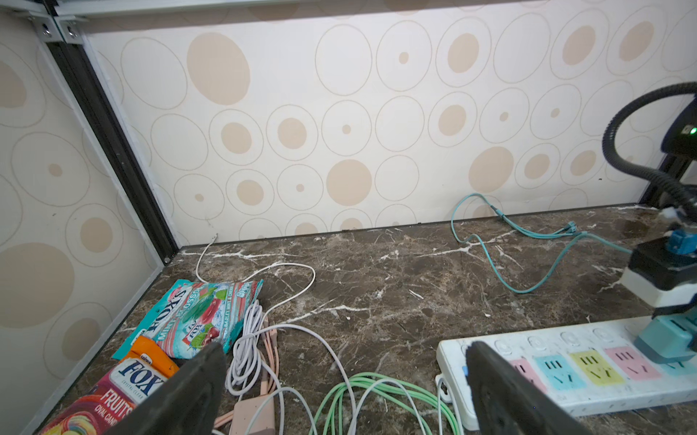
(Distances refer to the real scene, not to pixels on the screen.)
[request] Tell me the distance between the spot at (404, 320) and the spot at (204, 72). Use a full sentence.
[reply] In the real scene, the spot at (404, 320) and the spot at (204, 72) are separated by 51.8 centimeters, point to point.
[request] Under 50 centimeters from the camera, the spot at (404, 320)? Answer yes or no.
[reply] Yes.
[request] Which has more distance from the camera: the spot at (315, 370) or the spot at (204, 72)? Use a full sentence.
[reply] Comparing the spot at (204, 72) with the spot at (315, 370), the object at greater depth is the spot at (204, 72).
